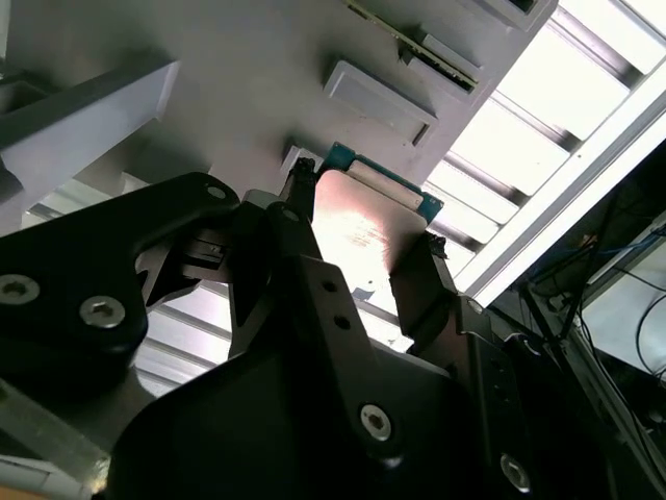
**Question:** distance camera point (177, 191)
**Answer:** 10.0 centimetres.

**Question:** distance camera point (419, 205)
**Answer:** 14.2 centimetres.

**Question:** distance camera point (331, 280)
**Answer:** 8.8 centimetres.

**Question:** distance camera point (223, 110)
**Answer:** 21.5 centimetres.

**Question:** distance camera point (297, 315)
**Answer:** 8.0 centimetres.

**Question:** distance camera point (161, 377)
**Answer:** 34.9 centimetres.

